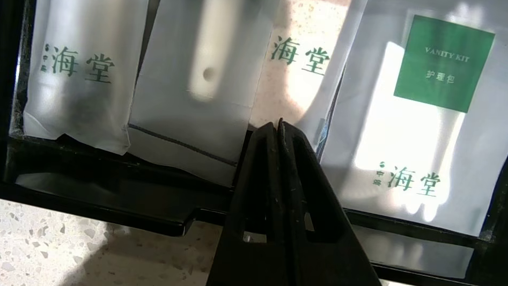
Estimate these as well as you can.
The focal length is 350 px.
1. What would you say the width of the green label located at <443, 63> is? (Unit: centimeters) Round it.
3 cm
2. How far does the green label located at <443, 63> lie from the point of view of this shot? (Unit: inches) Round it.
It's 5 in away.
